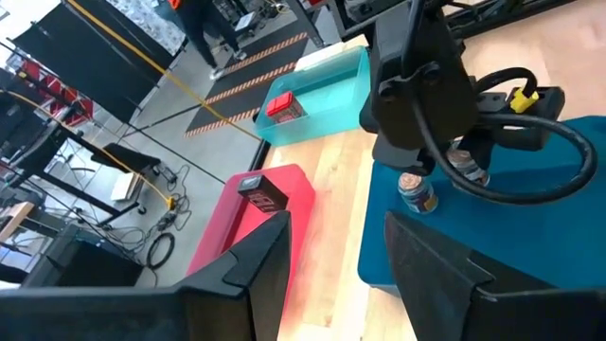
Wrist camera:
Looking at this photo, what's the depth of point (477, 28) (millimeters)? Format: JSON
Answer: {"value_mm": 568}
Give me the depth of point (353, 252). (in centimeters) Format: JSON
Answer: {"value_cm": 44.9}
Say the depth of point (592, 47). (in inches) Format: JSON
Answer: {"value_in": 16.9}
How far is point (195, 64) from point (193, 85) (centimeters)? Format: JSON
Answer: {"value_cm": 85.3}
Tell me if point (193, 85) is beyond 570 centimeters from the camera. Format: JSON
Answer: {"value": false}
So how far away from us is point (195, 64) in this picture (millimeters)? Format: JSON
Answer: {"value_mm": 5154}
